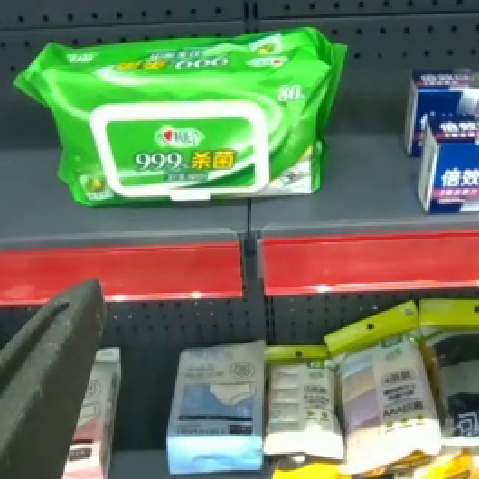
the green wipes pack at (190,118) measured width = 4.3 inches
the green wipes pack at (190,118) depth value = 15.3 inches
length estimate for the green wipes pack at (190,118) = 7.3 inches
